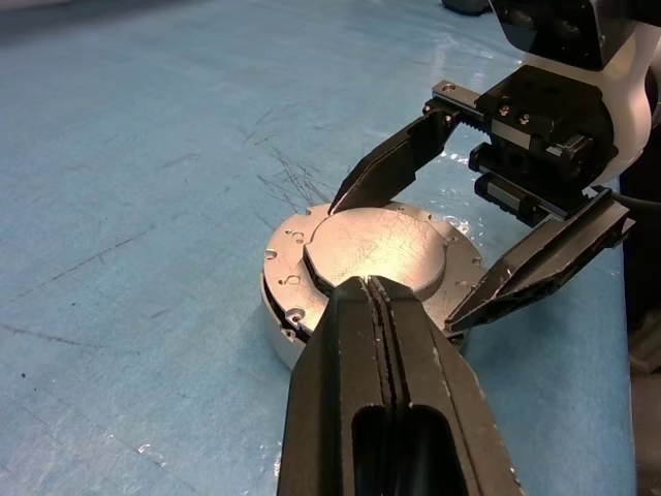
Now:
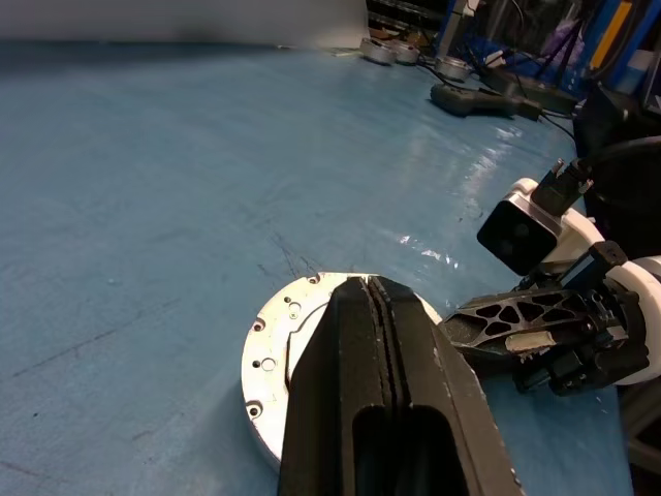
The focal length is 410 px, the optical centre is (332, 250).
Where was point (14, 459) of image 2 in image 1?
[62, 334]
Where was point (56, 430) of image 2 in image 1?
[90, 313]
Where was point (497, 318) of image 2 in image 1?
moved
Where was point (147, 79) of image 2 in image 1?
[144, 26]
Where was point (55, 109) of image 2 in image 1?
[61, 66]
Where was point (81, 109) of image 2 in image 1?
[85, 62]
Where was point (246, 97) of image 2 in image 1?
[243, 29]
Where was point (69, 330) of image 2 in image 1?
[94, 242]
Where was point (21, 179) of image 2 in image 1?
[39, 129]
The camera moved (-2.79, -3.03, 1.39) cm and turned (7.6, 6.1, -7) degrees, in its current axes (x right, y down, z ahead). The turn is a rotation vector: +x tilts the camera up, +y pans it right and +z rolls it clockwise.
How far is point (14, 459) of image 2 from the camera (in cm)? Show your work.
In image 1: (62, 334)
Lens distortion: small
Without the rotation = (62, 334) rotated by (-7.6, -6.1, 7) degrees = (-29, 361)
Disparity in y = 361 - 459 = -98 px
Pixels from centre = 361 - 250 = 111 px
Depth = (focal length * move down - pixels from centre * move ahead) / disparity = (410 * (-3.03) - 111 * 1.39) / (-98) = (-1242.3 - 154.29) / (-98) = -1396.59 / (-98) = 14.3 cm
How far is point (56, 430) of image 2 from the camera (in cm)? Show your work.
In image 1: (90, 313)
Lens distortion: small
Without the rotation = (90, 313) rotated by (-7.6, -6.1, 7) degrees = (9, 341)
Disparity in y = 341 - 430 = -89 px
Pixels from centre = 341 - 250 = 91 px
Depth = (focal length * move down - pixels from centre * move ahead) / disparity = (410 * (-3.03) - 91 * 1.39) / (-89) = (-1242.3 - 126.49) / (-89) = -1368.79 / (-89) = 15.4 cm
